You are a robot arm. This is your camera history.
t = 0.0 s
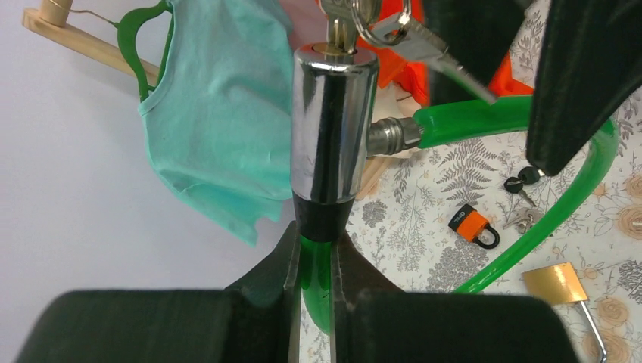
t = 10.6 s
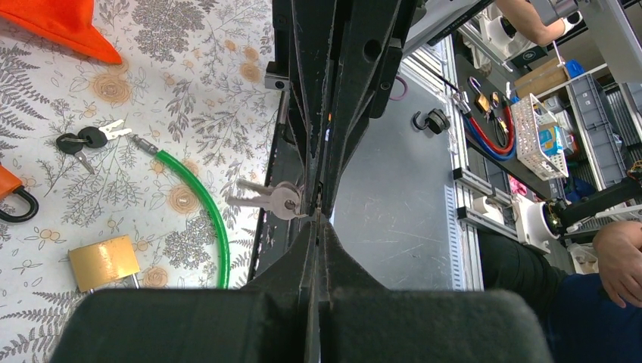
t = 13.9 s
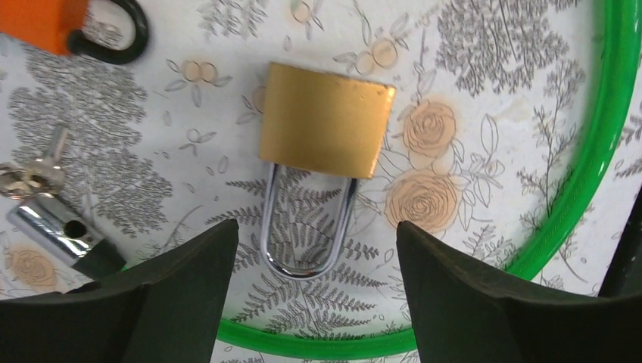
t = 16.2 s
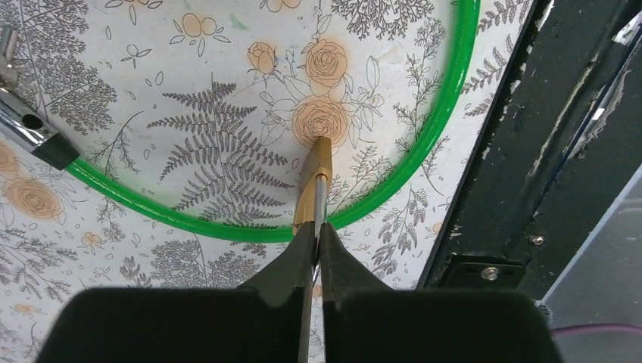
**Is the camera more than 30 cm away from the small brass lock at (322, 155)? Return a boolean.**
false

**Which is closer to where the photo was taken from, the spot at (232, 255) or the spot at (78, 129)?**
spot at (78, 129)

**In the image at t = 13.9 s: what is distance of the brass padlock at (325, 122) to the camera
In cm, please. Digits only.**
14.4

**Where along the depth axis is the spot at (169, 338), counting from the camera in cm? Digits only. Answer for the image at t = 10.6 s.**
3.0

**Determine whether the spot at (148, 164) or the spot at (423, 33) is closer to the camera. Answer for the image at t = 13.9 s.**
spot at (423, 33)

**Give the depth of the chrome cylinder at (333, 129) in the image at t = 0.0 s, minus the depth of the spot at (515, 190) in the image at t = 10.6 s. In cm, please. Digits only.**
-103.8

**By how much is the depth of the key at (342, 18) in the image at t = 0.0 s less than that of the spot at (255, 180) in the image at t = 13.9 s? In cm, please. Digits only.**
10.1

